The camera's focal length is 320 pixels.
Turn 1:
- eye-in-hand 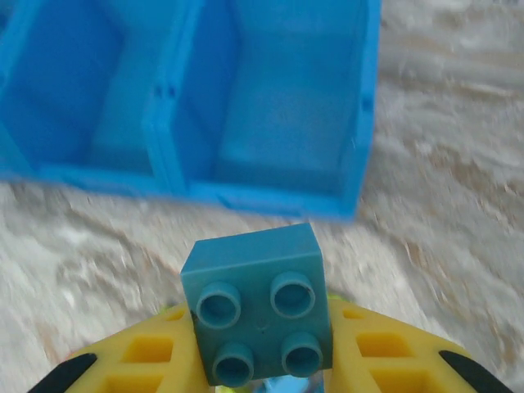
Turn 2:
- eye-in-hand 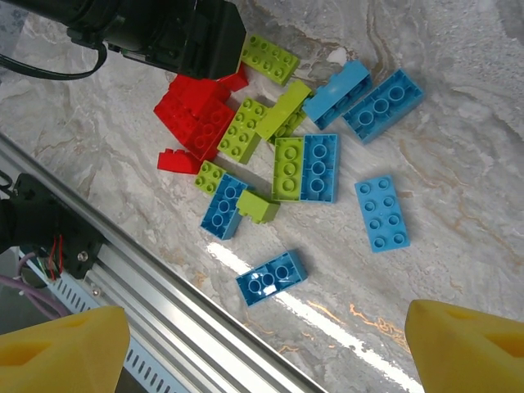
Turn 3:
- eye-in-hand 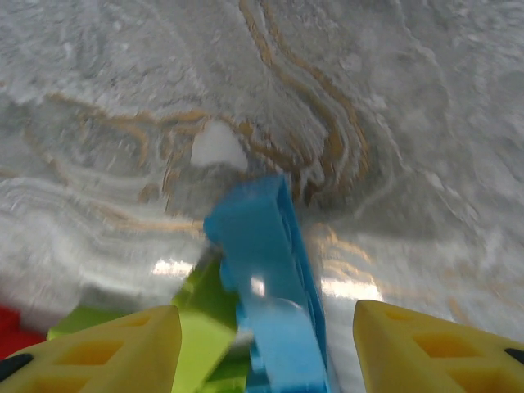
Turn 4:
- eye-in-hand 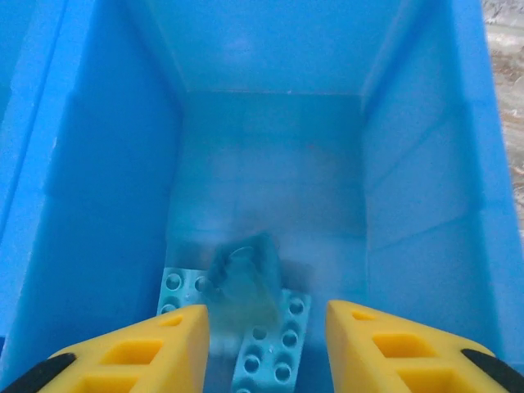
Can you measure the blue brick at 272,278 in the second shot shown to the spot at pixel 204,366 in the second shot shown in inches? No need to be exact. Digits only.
5
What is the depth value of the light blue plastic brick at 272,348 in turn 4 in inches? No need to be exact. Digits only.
7
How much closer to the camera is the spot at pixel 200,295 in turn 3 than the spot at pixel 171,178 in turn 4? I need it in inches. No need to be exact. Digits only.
4
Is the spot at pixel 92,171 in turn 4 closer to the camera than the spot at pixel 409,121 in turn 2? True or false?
True
